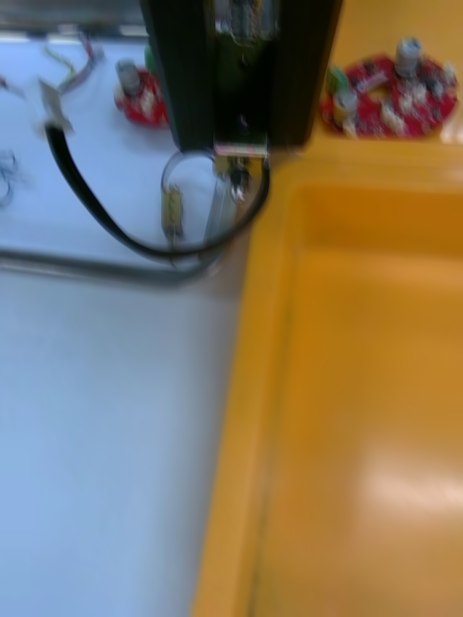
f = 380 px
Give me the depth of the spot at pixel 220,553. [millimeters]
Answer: ~156 millimetres
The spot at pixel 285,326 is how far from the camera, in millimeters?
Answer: ~244 millimetres
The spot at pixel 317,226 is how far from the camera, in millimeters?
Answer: ~233 millimetres
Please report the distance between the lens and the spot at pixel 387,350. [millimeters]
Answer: ~232 millimetres
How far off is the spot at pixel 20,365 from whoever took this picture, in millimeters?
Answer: ~262 millimetres
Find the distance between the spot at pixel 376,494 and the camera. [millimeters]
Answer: ~211 millimetres
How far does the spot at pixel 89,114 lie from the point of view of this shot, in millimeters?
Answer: ~313 millimetres
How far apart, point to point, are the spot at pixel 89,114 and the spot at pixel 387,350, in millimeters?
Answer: ~298 millimetres
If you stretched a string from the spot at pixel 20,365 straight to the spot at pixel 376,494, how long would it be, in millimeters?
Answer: ~244 millimetres
